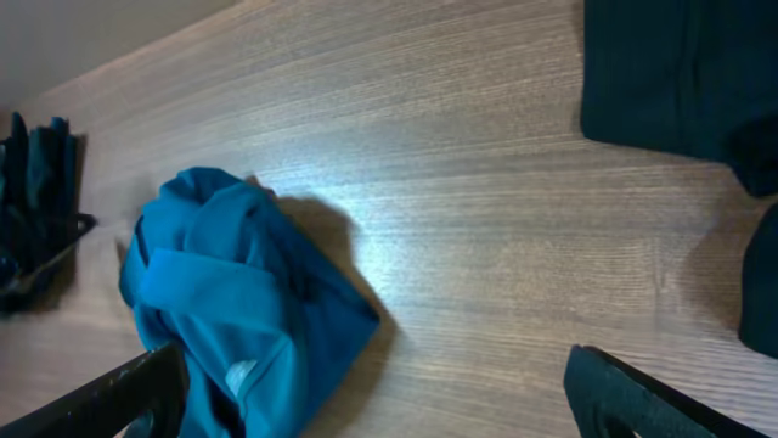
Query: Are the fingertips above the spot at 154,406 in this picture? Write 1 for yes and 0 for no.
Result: 1
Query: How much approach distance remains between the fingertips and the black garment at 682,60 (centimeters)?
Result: 16.6
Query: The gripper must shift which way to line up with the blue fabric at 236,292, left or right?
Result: left
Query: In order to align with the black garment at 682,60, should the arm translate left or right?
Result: right
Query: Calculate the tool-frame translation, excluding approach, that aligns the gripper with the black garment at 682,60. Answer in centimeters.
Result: right 16.6; up 6.1
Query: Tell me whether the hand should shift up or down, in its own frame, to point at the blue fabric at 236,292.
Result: down
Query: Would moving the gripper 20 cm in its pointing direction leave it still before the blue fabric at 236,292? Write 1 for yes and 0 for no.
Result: 0
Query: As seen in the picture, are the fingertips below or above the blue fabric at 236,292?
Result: below
